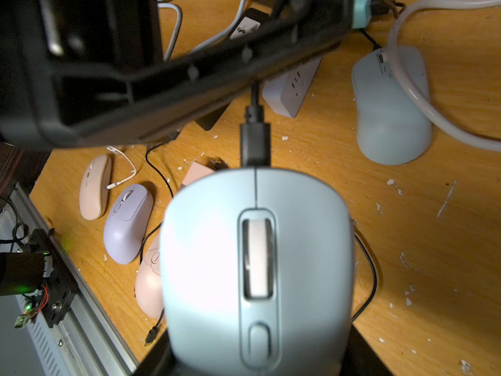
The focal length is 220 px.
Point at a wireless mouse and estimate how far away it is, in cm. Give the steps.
Location: (130, 211)
Endpoints: (108, 216), (145, 229)
Apparent size = sqrt((145 - 108)^2 + (229 - 216)^2) = 39 px
Actual size ≈ 5.2 cm
Distance from the camera = focal length * actual size / apparent size = 220 * 5.2 / 39 = 29.3 cm
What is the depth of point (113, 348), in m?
0.296
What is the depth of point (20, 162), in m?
0.549
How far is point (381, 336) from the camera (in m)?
0.176
